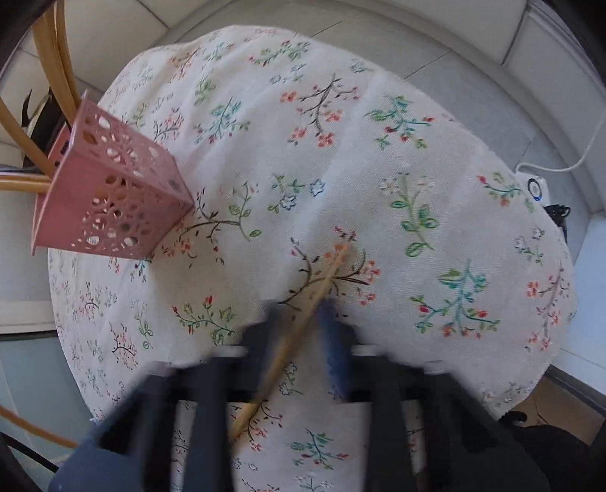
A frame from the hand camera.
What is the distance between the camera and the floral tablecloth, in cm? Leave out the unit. 13.5
